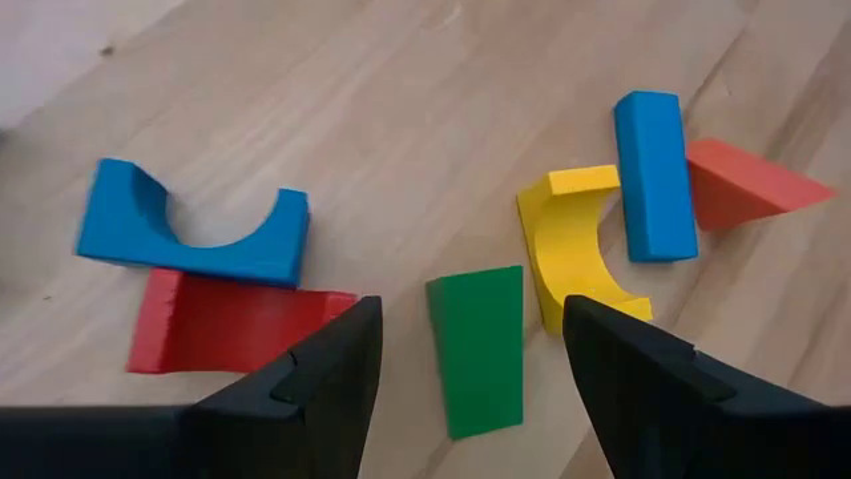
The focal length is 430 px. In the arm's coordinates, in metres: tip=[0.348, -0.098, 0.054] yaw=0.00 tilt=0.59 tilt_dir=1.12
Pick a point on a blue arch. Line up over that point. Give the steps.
Blue arch: pixel (200, 261)
Spot straight below the gripper: (411, 319)
Gap right in the picture ≈ -0.071 m
Gap up in the picture ≈ 0.017 m
Picture right, in the arm's axes = (cos(yaw), sin(yaw)) = (cos(0.00), sin(0.00)) = (1.000, 0.000)
Picture up, in the arm's axes = (-sin(yaw), cos(yaw)) = (0.000, 1.000)
Move = gap right * picture right + gap up * picture up = -0.071 * (1.000, 0.000) + 0.017 * (0.000, 1.000) = (-0.071, 0.017) m
New position = tip + move = (0.348, -0.098) + (-0.071, 0.017) = (0.277, -0.081) m
Distance to move = sqrt((-0.071)^2 + 0.017^2) = 0.073 m
Lined up to begin with (within 0.02 m)? 0.073 >= 0.02, so no
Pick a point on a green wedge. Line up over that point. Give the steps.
Green wedge: pixel (480, 347)
Spot straight below the gripper: (411, 319)
Gap right in the picture ≈ 0.021 m
Gap up in the picture ≈ -0.010 m
Picture right, in the arm's axes = (cos(yaw), sin(yaw)) = (cos(0.00), sin(0.00)) = (1.000, 0.000)
Picture up, in the arm's axes = (-sin(yaw), cos(yaw)) = (0.000, 1.000)
Move = gap right * picture right + gap up * picture up = 0.021 * (1.000, 0.000) + (-0.010) * (0.000, 1.000) = (0.021, -0.010) m
New position = tip + move = (0.348, -0.098) + (0.021, -0.010) = (0.369, -0.108) m
Distance to move = sqrt(0.021^2 + (-0.010)^2) = 0.023 m
Lined up to begin with (within 0.02 m)? 0.023 >= 0.02, so no
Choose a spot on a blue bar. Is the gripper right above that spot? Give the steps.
Blue bar: pixel (654, 173)
Spot straight below the gripper: (411, 319)
Gap right in the picture ≈ 0.102 m
Gap up in the picture ≈ 0.063 m
Picture right, in the arm's axes = (cos(yaw), sin(yaw)) = (cos(0.00), sin(0.00)) = (1.000, 0.000)
Picture up, in the arm's axes = (-sin(yaw), cos(yaw)) = (0.000, 1.000)
Move = gap right * picture right + gap up * picture up = 0.102 * (1.000, 0.000) + 0.063 * (0.000, 1.000) = (0.102, 0.063) m
New position = tip + move = (0.348, -0.098) + (0.102, 0.063) = (0.450, -0.035) m
Distance to move = sqrt(0.102^2 + 0.063^2) = 0.120 m
Lined up (within 0.02 m)? 0.120 >= 0.02, so no
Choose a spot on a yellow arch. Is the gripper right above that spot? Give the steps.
Yellow arch: pixel (572, 253)
Spot straight below the gripper: (411, 319)
Gap right in the picture ≈ 0.064 m
Gap up in the picture ≈ 0.027 m
Picture right, in the arm's axes = (cos(yaw), sin(yaw)) = (cos(0.00), sin(0.00)) = (1.000, 0.000)
Picture up, in the arm's axes = (-sin(yaw), cos(yaw)) = (0.000, 1.000)
Move = gap right * picture right + gap up * picture up = 0.064 * (1.000, 0.000) + 0.027 * (0.000, 1.000) = (0.064, 0.027) m
New position = tip + move = (0.348, -0.098) + (0.064, 0.027) = (0.412, -0.071) m
Distance to move = sqrt(0.064^2 + 0.027^2) = 0.069 m
Lined up (within 0.02 m)? 0.069 >= 0.02, so no
